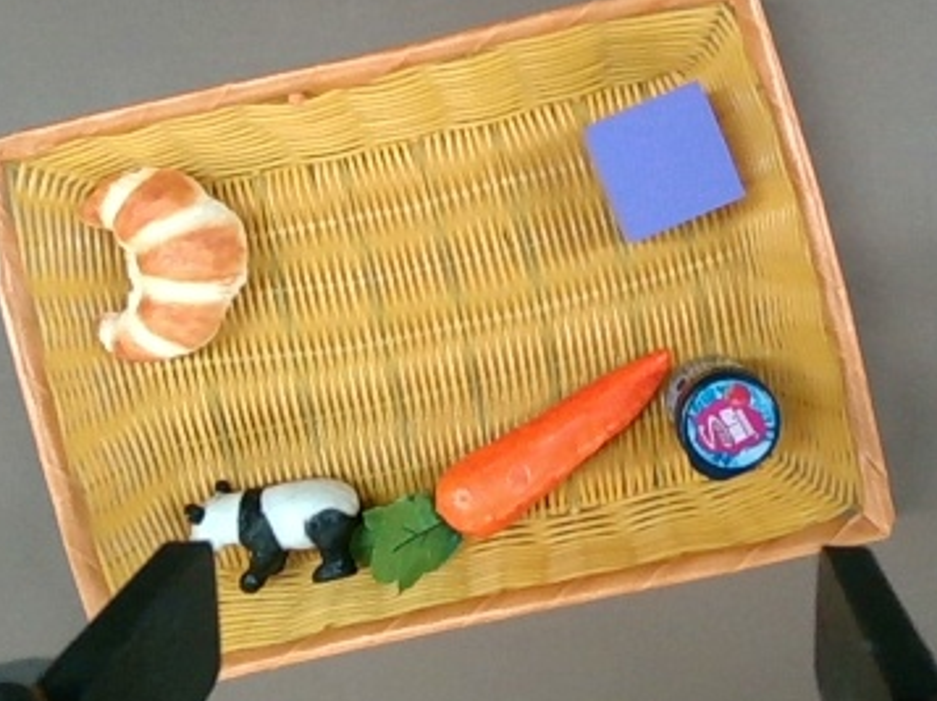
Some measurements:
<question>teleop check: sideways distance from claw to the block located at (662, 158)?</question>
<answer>Right: 4.9 cm.</answer>
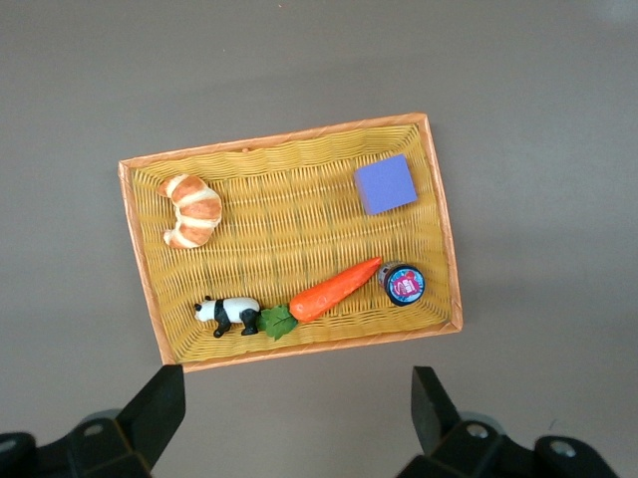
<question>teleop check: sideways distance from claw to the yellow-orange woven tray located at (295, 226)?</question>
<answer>Left: 2.8 cm.</answer>
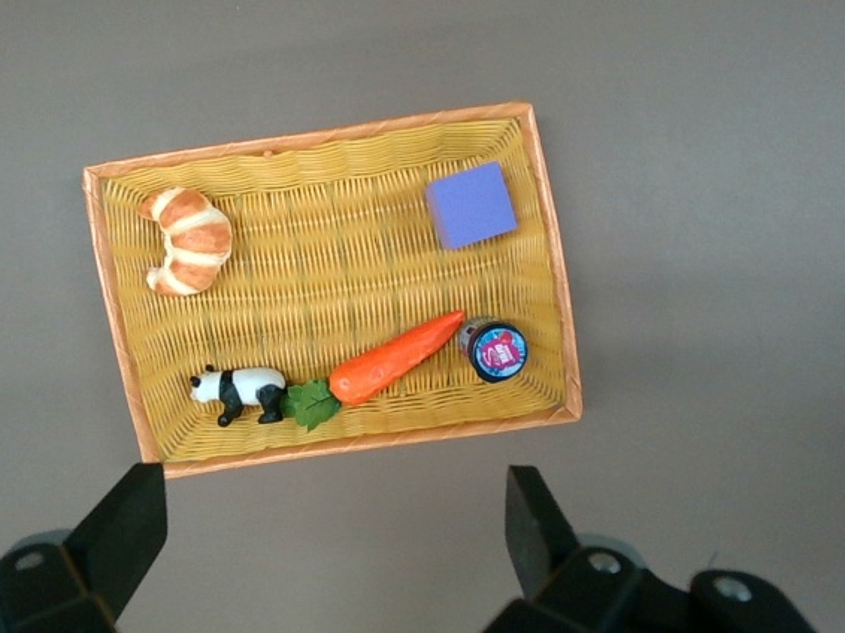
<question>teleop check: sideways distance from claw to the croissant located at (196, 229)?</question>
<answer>Left: 14.6 cm.</answer>
